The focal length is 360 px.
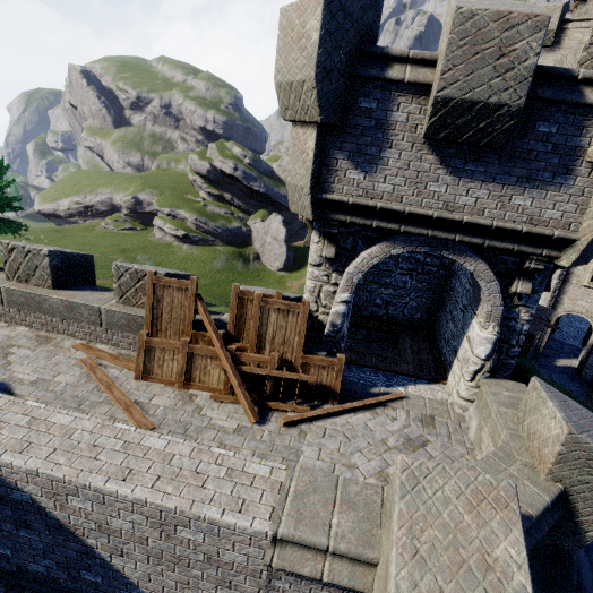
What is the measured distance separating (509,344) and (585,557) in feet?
14.7

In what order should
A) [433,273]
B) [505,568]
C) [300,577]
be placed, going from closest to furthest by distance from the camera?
[505,568]
[300,577]
[433,273]

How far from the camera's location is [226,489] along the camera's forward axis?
15.8ft

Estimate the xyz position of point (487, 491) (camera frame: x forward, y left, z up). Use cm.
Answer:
(398, -214, -218)

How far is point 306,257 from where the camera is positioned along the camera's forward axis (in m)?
60.8

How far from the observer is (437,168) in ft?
20.5

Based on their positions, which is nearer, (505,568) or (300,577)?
(505,568)

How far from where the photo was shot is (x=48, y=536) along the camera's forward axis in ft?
17.8

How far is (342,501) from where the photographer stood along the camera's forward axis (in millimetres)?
4754

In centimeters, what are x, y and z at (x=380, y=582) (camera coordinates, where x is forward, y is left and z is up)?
(388, -91, -302)

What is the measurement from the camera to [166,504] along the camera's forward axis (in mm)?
4614

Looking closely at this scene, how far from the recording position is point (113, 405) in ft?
24.5

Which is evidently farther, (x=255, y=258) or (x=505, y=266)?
(x=255, y=258)

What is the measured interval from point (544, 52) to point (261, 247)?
4614 centimetres

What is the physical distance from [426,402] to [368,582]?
4.78m

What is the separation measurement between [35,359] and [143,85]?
89.7 m

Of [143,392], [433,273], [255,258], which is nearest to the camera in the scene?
[143,392]

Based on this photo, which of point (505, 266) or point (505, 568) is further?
point (505, 266)

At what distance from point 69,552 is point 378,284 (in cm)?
967

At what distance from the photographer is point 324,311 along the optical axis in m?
8.35

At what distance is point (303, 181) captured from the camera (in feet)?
22.5

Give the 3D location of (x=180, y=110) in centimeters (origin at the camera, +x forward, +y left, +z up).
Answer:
(7890, 2478, 4035)

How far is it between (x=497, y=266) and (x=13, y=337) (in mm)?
11181
